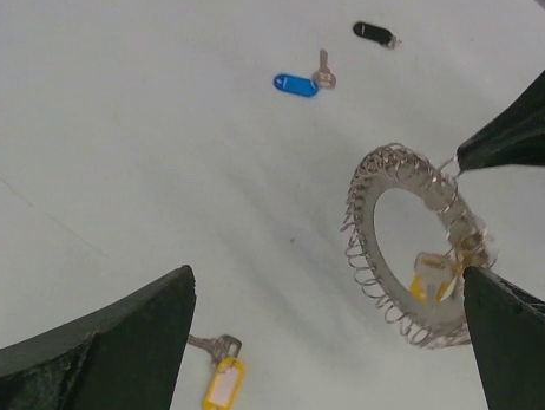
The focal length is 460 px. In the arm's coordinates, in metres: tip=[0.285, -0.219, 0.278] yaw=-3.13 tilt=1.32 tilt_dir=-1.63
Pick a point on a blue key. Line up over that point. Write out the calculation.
Blue key: pixel (289, 84)
Where the gripper would land: (255, 374)
Gap right in the image ≈ 0.016 m
Gap up in the image ≈ 0.294 m
Image right, in the arm's axes = (cos(yaw), sin(yaw)) = (cos(-3.13), sin(-3.13)) = (-1.000, -0.012)
Image up, in the arm's axes = (-sin(yaw), cos(yaw)) = (0.012, -1.000)
Move = gap right · image right + gap up · image up = 0.016 · (-1.000, -0.012) + 0.294 · (0.012, -1.000) = (-0.012, -0.294) m
New position = tip + move = (0.285, -0.219) + (-0.012, -0.294) = (0.273, -0.513) m
Distance to move = √((-0.012)² + (-0.294)²) = 0.294 m
Lined up to begin with (within 0.02 m)? 0.294 ≥ 0.02, so no
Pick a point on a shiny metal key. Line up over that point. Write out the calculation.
Shiny metal key: pixel (323, 78)
Where the gripper would land: (255, 374)
Gap right in the image ≈ 0.055 m
Gap up in the image ≈ 0.312 m
Image right, in the arm's axes = (cos(yaw), sin(yaw)) = (cos(-3.13), sin(-3.13)) = (-1.000, -0.012)
Image up, in the arm's axes = (-sin(yaw), cos(yaw)) = (0.012, -1.000)
Move = gap right · image right + gap up · image up = 0.055 · (-1.000, -0.012) + 0.312 · (0.012, -1.000) = (-0.051, -0.313) m
New position = tip + move = (0.285, -0.219) + (-0.051, -0.313) = (0.234, -0.532) m
Distance to move = √((-0.051)² + (-0.313)²) = 0.317 m
Lined up to begin with (within 0.02 m)? 0.317 ≥ 0.02, so no
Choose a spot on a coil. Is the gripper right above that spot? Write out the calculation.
Coil: pixel (392, 167)
Where the gripper would land: (255, 374)
Gap right in the image ≈ 0.067 m
Gap up in the image ≈ 0.112 m
Image right, in the arm's axes = (cos(yaw), sin(yaw)) = (cos(-3.13), sin(-3.13)) = (-1.000, -0.012)
Image up, in the arm's axes = (-sin(yaw), cos(yaw)) = (0.012, -1.000)
Move = gap right · image right + gap up · image up = 0.067 · (-1.000, -0.012) + 0.112 · (0.012, -1.000) = (-0.066, -0.113) m
New position = tip + move = (0.285, -0.219) + (-0.066, -0.113) = (0.219, -0.332) m
Distance to move = √((-0.066)² + (-0.113)²) = 0.131 m
Lined up (within 0.02 m)? 0.131 ≥ 0.02, so no
